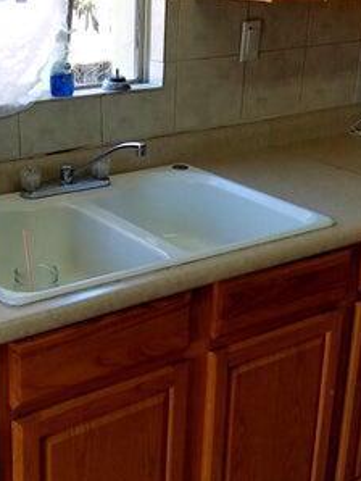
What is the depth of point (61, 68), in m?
1.894
